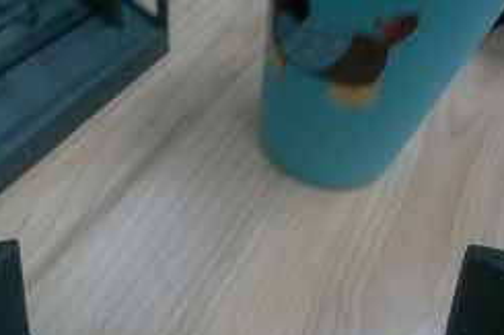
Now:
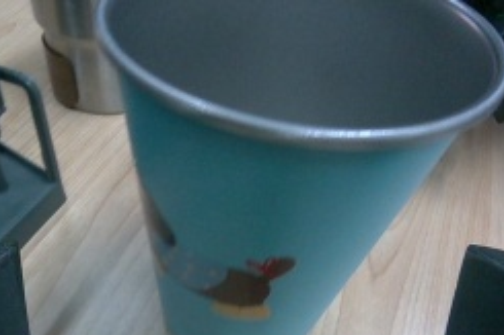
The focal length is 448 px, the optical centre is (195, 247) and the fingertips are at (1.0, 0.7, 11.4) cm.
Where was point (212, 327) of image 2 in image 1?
[317, 126]
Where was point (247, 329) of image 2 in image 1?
[352, 121]
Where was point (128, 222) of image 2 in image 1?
[229, 69]
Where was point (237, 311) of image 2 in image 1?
[349, 93]
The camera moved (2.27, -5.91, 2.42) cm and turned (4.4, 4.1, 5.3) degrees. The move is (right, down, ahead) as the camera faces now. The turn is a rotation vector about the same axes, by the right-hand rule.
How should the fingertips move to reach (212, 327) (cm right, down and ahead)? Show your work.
Match in image 1: (317, 126)
Lens distortion: small
Without the rotation = (317, 126) rotated by (-4.4, -4.1, -5.3) degrees = (272, 155)
Disparity in y = 155 - 327 = -172 px
Pixels from centre = 155 - 247 = -92 px
Depth = (focal length · move down - pixels from centre · move ahead) / disparity = (448 · (-5.91) - (-92) · 2.42) / (-172) = (-2647.68 - (-222.64)) / (-172) = -2425.04 / (-172) = 14.1 cm
Right of the camera = (x - centre x) · depth / focal length = (212 - 195) · 14.1 / 448 = 0.5 cm
Down from the camera = (y - centre y) · depth / focal length = (327 - 247) · 14.1 / 448 = 2.5 cm
Offset = (right, down, depth) - fingertips = (0.5, 2.5, 14.1) - (1.0, 0.7, 11.4) = (-0.5, 1.8, 2.7) cm
Between the fingers? no
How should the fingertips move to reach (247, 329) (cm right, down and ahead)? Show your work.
Match in image 1: (352, 121)
Lens distortion: small
Without the rotation = (352, 121) rotated by (-4.4, -4.1, -5.3) degrees = (304, 148)
Disparity in y = 148 - 329 = -181 px
Pixels from centre = 148 - 247 = -99 px
Depth = (focal length · move down - pixels from centre · move ahead) / disparity = (448 · (-5.91) - (-99) · 2.42) / (-181) = (-2647.68 - (-239.58)) / (-181) = -2408.1 / (-181) = 13.3 cm
Right of the camera = (x - centre x) · depth / focal length = (247 - 195) · 13.3 / 448 = 1.5 cm
Down from the camera = (y - centre y) · depth / focal length = (329 - 247) · 13.3 / 448 = 2.4 cm
Offset = (right, down, depth) - fingertips = (1.5, 2.4, 13.3) - (1.0, 0.7, 11.4) = (0.5, 1.7, 1.9) cm
Between the fingers? no
